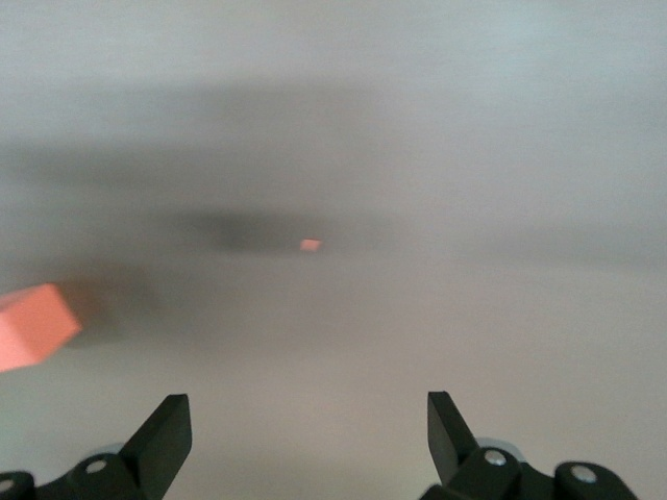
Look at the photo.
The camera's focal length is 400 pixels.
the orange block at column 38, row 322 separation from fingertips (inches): 14
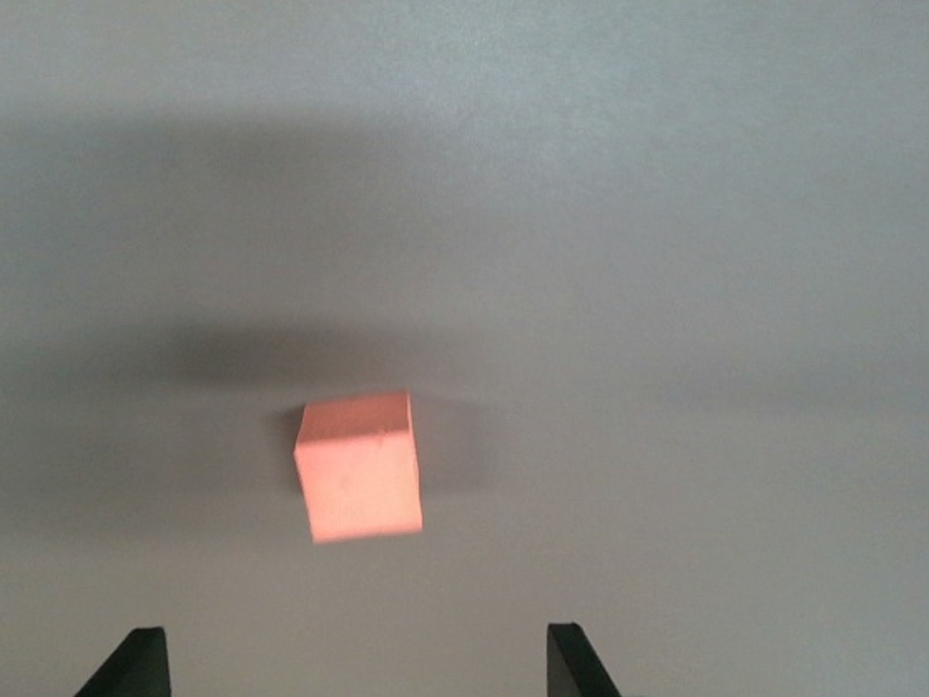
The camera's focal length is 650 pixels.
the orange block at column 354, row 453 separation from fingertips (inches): 7
